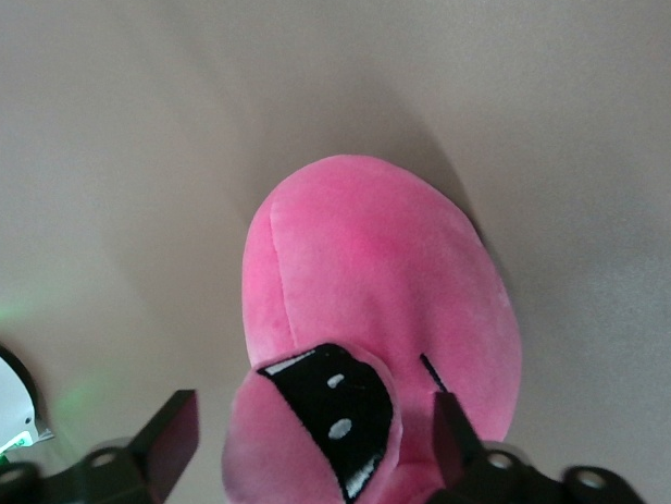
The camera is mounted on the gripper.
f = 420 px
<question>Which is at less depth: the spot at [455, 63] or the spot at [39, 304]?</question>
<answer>The spot at [455, 63]</answer>
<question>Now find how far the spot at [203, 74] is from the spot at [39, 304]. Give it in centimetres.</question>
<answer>33.2 centimetres</answer>
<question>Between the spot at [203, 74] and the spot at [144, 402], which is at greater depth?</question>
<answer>The spot at [144, 402]</answer>
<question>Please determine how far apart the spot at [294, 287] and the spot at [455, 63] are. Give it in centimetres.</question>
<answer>15.7 centimetres</answer>
